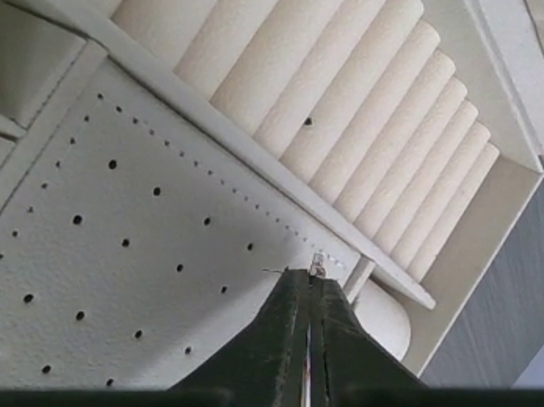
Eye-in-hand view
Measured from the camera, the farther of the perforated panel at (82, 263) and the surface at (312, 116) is the surface at (312, 116).
